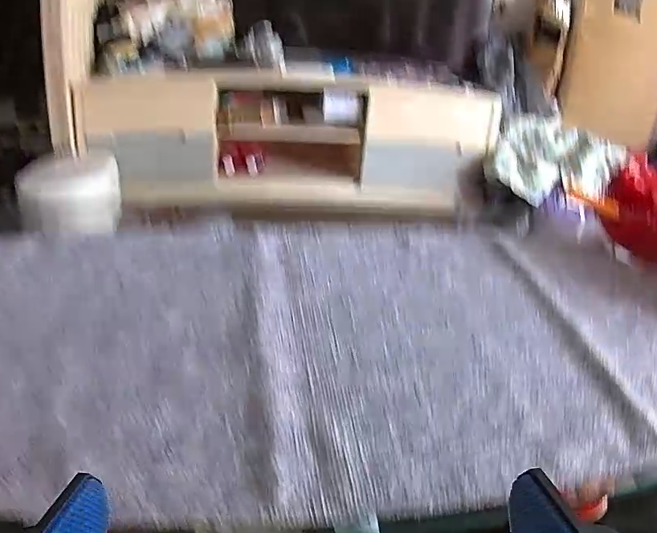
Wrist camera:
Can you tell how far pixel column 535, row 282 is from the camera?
1.8 feet

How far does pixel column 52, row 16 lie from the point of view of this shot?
4.2 feet

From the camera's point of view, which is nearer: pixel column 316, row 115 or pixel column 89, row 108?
Pixel column 89, row 108

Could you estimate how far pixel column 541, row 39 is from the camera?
6.0 feet

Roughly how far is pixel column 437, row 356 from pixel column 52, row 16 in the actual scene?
5.2 feet

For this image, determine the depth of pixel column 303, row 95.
5.7 feet

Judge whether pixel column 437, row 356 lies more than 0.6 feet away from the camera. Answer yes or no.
Yes

